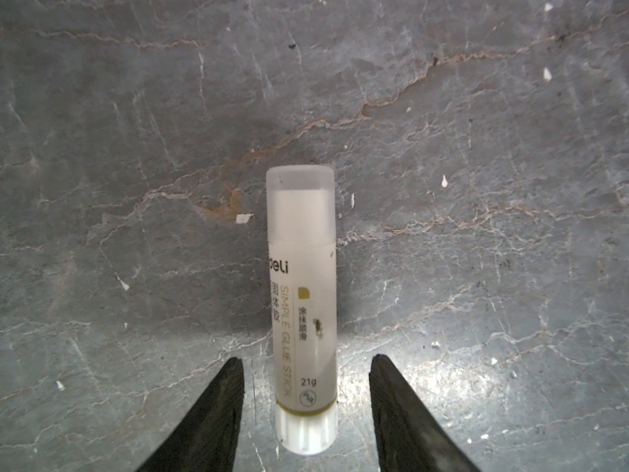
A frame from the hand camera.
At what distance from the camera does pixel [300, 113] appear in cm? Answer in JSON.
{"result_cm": 10.7}
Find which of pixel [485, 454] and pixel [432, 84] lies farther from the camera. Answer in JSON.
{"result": "pixel [485, 454]"}
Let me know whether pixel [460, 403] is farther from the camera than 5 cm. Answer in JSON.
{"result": true}
